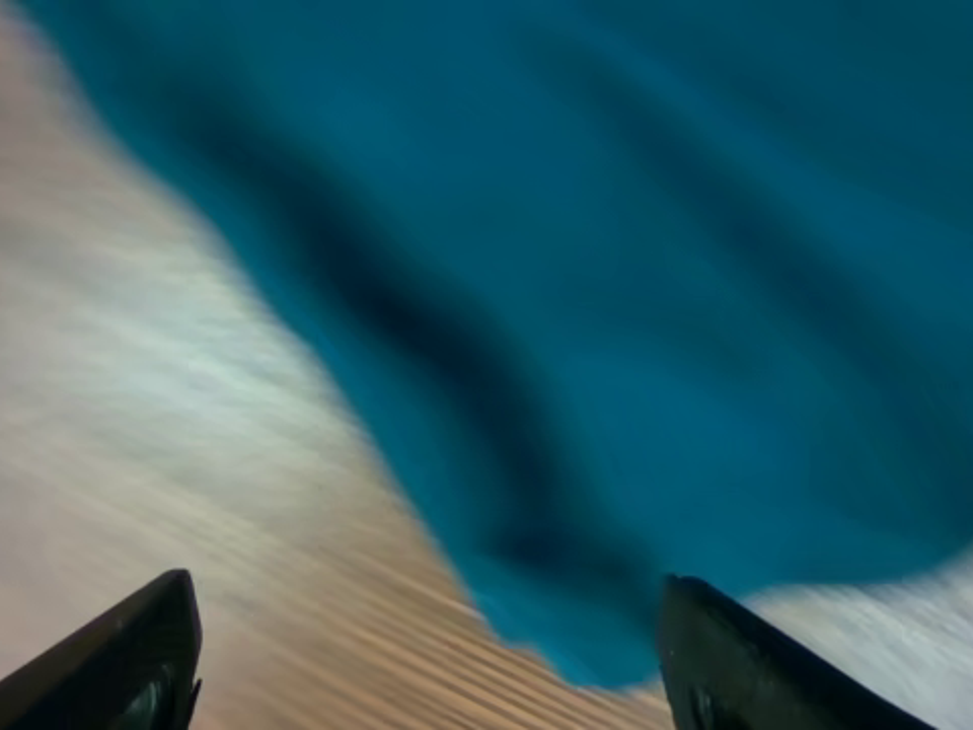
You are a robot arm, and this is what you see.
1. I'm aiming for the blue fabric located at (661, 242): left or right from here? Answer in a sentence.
Horizontally, the blue fabric located at (661, 242) is offset from the gripper to the right.
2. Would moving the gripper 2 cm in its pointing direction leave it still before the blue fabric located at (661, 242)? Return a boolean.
True
